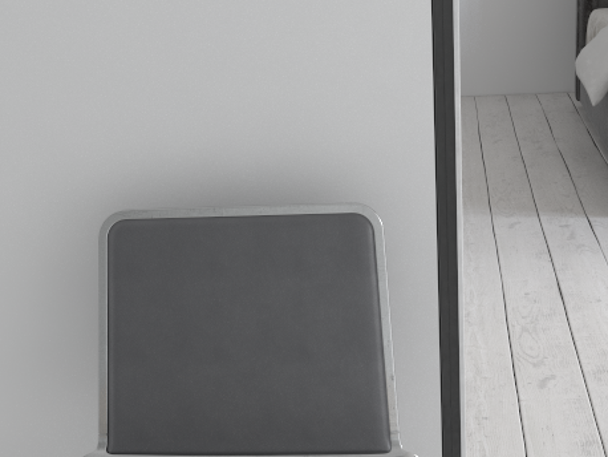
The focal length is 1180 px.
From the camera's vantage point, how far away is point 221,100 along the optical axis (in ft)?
5.85

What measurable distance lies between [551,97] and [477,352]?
365cm

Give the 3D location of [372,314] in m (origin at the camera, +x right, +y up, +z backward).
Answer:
(0.10, -0.12, -1.69)

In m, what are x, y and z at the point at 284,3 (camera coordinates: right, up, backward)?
(-0.03, 0.33, -1.73)

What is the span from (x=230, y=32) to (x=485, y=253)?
93.6 inches

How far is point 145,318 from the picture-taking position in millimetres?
1735

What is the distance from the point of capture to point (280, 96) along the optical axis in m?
1.77

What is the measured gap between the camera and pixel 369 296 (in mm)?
1692

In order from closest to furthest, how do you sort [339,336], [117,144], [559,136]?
1. [339,336]
2. [117,144]
3. [559,136]

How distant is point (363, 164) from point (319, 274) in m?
0.20

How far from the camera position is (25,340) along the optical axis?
1.94 meters

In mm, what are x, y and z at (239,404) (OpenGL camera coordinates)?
(-95, -259, -1724)

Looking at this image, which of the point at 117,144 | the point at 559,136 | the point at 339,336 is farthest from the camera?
the point at 559,136

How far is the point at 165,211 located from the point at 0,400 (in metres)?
0.50

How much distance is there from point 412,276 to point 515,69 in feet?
16.5

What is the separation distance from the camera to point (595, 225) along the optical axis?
4.22 m

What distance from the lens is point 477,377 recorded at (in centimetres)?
301

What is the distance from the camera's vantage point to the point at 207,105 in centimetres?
179

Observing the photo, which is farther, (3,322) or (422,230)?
(3,322)

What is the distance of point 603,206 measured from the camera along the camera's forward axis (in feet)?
14.6

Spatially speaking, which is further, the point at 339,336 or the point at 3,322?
the point at 3,322

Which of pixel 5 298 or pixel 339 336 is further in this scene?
pixel 5 298

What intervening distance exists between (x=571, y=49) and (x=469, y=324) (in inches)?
143
